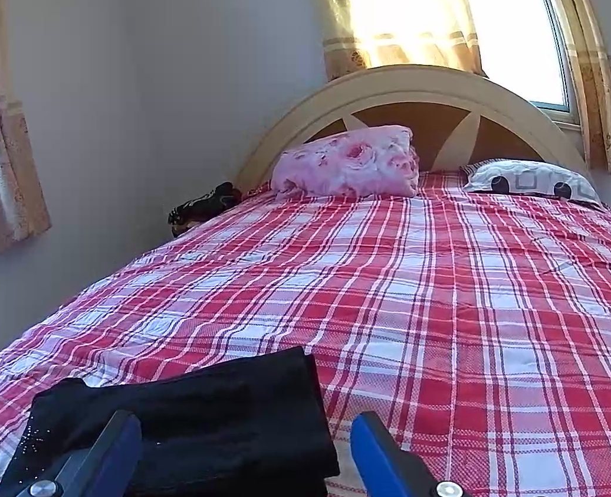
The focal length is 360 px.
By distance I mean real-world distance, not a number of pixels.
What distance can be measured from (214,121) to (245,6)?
719 millimetres

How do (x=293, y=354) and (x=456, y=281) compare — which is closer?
(x=293, y=354)

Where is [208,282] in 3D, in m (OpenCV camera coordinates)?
(-0.178, 0.061, 0.649)

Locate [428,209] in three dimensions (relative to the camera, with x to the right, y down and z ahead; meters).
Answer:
(0.364, -0.125, 1.032)

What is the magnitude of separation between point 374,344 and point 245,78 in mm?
1804

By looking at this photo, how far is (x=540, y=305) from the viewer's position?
1.513ft

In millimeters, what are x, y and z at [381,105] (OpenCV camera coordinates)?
(380, -688, 1626)

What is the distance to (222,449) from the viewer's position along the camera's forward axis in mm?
231

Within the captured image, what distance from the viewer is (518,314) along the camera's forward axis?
43.7 centimetres

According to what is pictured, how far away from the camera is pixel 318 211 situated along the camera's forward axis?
112.5 centimetres

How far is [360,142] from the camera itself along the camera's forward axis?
4.328 feet

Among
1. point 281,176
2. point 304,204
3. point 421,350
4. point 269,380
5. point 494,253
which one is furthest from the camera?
point 281,176

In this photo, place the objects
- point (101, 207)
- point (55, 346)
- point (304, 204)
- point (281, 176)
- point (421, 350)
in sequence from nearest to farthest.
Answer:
point (421, 350), point (55, 346), point (304, 204), point (281, 176), point (101, 207)

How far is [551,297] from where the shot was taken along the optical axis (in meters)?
0.477

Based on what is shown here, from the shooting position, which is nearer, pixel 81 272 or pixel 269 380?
pixel 269 380

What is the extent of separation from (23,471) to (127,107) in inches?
80.56

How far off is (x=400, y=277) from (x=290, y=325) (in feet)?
0.738

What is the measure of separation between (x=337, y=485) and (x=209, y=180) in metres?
1.999

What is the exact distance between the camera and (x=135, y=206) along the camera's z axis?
185.3 cm

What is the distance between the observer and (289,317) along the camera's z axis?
0.478 meters

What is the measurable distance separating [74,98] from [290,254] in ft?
4.936

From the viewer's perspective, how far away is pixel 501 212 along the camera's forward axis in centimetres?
97.0

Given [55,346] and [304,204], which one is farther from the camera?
[304,204]
